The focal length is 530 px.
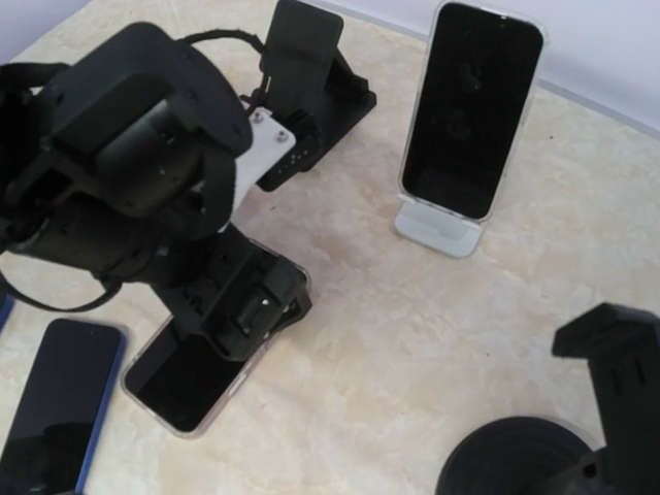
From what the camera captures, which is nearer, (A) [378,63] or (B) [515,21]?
(B) [515,21]

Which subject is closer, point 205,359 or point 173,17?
point 205,359

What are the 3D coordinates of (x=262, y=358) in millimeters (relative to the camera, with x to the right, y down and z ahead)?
(-44, 79, 370)

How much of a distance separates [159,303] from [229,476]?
0.478 feet

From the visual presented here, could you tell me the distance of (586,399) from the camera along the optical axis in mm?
333

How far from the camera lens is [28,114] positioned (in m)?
0.20

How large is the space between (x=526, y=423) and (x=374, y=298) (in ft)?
0.46

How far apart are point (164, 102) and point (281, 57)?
256 mm

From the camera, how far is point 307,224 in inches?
16.90

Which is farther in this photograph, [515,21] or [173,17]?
[173,17]

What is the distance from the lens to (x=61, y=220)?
0.698ft

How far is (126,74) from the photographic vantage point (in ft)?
0.58

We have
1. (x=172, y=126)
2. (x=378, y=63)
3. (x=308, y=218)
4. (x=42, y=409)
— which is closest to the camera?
(x=172, y=126)

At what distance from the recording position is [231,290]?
11.70 inches

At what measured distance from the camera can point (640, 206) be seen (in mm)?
415

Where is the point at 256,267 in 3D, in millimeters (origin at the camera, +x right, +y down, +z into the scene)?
(-40, 11, 303)

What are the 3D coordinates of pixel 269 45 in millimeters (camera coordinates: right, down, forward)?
(-46, -170, 424)

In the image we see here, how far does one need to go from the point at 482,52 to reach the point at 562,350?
0.23 metres

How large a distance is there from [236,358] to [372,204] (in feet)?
0.61

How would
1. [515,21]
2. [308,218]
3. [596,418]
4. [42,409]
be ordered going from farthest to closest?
[308,218] → [42,409] → [596,418] → [515,21]

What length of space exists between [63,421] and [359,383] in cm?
21.4

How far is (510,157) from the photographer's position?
342 mm

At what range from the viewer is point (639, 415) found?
0.429ft
